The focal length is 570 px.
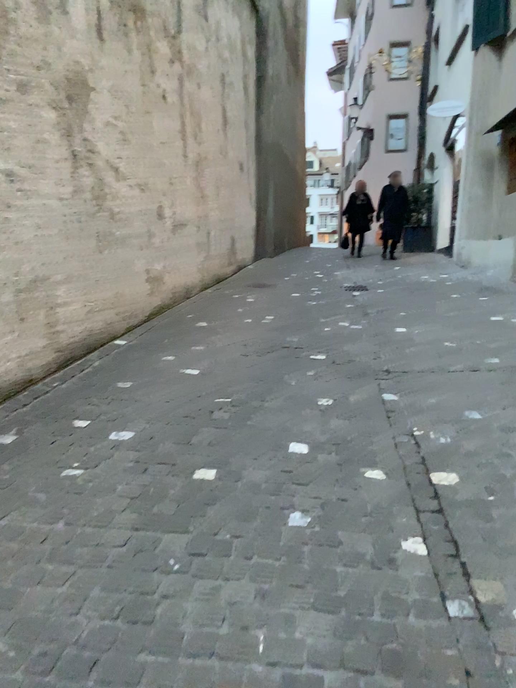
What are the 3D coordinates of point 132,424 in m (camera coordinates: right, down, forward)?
(-0.66, 0.46, 2.98)

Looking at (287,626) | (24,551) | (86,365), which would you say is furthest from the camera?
(86,365)

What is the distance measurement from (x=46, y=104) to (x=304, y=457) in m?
2.62

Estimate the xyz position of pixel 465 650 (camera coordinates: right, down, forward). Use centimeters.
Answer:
(56, 85, 154)

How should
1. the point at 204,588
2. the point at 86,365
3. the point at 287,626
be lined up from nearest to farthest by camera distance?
the point at 287,626 → the point at 204,588 → the point at 86,365

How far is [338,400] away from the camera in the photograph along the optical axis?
11.2 ft

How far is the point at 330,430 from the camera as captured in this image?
2.98m

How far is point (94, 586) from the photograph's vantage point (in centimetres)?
175

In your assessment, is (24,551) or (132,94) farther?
(132,94)

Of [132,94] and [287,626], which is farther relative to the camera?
[132,94]

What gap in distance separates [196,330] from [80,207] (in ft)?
4.89

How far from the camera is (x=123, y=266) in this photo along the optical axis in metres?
4.68

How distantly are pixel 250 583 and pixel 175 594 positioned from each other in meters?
0.23

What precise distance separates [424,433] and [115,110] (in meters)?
3.38

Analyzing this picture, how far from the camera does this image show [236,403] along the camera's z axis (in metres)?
3.32

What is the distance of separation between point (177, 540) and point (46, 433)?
3.89 ft

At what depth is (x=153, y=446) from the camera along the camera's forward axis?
2.74 metres

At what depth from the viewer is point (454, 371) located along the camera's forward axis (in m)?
3.96

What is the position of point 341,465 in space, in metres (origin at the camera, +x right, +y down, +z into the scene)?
(0.39, 0.59, 2.60)

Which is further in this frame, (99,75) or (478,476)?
(99,75)

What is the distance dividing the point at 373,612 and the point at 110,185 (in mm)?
3658

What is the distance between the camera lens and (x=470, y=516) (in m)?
2.19

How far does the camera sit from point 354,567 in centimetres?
187
